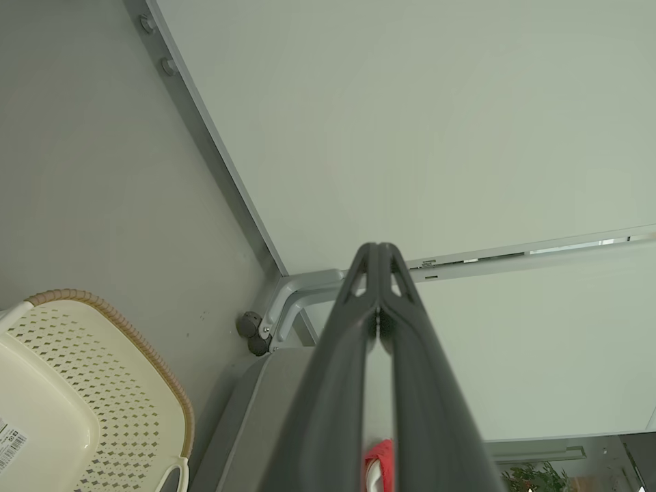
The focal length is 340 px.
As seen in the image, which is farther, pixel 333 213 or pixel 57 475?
pixel 333 213

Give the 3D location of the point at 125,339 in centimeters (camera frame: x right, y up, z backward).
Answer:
(-24.2, -11.2, -43.0)

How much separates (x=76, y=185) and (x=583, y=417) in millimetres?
1671

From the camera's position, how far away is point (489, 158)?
0.683 meters

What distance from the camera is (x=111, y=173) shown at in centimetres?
60.6

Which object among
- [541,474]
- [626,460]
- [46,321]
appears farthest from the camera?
[541,474]

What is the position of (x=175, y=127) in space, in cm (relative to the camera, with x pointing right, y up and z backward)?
(-33.0, 26.1, -76.2)

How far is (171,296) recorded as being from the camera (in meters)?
0.687

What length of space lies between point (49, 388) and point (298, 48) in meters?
0.659

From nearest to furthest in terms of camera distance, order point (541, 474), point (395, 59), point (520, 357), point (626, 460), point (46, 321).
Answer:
point (46, 321)
point (395, 59)
point (520, 357)
point (626, 460)
point (541, 474)

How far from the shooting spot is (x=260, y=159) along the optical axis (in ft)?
2.581

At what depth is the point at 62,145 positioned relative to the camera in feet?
1.745

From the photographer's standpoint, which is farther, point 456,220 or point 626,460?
point 626,460

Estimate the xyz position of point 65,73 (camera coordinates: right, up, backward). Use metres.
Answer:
(-0.412, 0.272, -0.546)

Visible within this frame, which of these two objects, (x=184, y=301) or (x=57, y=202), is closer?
(x=57, y=202)

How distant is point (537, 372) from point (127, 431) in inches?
44.97

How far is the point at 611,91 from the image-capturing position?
55.8 cm

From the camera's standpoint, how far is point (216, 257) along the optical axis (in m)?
0.827

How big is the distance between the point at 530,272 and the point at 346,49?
703 millimetres

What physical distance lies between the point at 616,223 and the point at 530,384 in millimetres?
660

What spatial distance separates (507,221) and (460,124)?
0.892 ft

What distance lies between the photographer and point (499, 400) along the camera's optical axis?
1178 mm

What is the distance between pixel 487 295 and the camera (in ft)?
2.967
